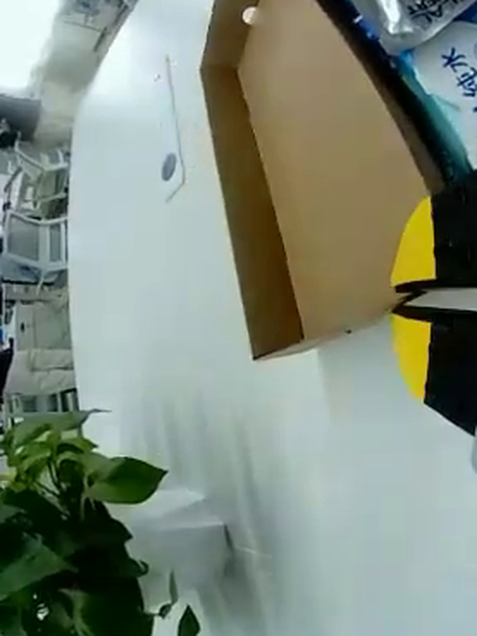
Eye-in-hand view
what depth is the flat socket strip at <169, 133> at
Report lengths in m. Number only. 0.474
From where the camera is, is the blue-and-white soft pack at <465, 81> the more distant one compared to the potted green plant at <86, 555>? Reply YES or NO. NO
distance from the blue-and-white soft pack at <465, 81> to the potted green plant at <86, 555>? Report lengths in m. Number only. 0.426
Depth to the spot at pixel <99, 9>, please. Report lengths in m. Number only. 2.833
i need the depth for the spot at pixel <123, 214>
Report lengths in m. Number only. 0.599
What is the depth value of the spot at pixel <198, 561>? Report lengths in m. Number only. 0.339
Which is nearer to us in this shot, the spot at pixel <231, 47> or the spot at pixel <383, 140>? spot at pixel <383, 140>
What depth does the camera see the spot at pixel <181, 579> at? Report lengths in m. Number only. 0.313
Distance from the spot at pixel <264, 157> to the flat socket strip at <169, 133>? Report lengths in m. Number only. 0.256
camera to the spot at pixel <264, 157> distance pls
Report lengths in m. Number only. 0.290
